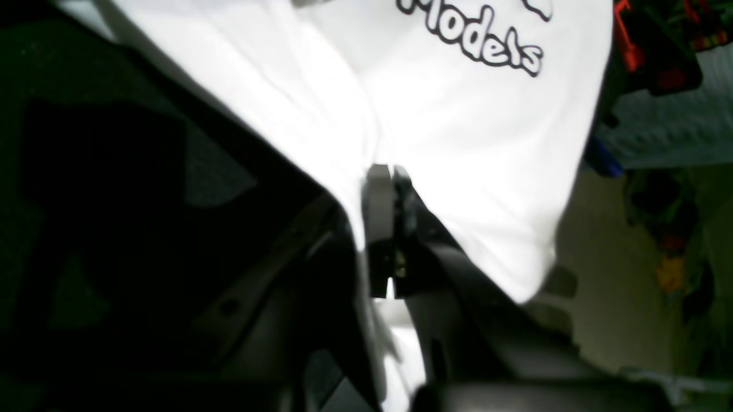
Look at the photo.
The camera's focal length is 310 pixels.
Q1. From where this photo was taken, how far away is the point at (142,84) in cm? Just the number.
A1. 11.0

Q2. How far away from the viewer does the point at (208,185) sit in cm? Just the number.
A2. 12.1

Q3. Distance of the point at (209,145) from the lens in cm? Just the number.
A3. 12.0

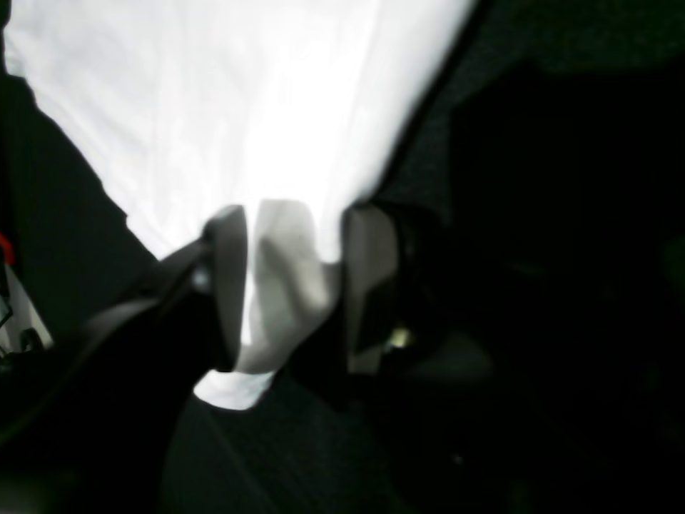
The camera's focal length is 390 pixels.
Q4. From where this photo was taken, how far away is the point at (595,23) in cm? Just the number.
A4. 7.6

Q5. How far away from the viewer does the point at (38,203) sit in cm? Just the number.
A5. 33.1

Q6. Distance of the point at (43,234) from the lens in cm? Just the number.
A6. 35.0

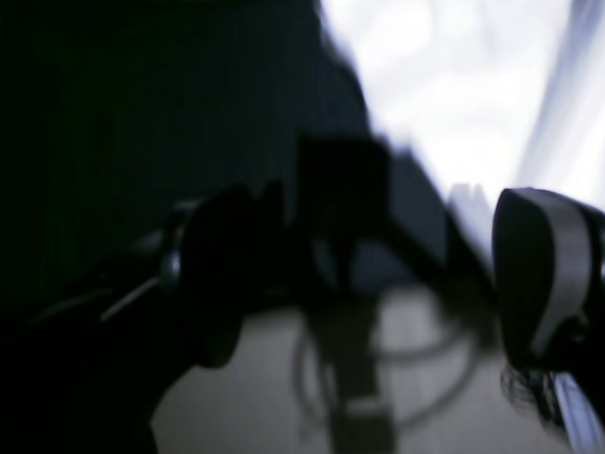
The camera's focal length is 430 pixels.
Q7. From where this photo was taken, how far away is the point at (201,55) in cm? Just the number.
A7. 18.4

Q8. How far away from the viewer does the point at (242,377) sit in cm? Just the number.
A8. 20.5

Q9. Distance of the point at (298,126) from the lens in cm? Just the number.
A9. 17.9

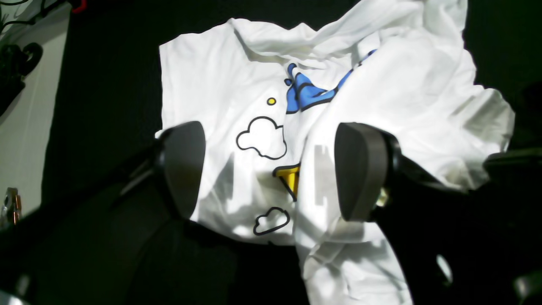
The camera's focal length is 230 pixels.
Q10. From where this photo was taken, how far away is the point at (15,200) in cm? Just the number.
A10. 31.0

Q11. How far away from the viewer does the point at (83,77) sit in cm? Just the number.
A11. 35.6

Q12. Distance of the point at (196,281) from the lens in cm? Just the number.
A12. 23.6

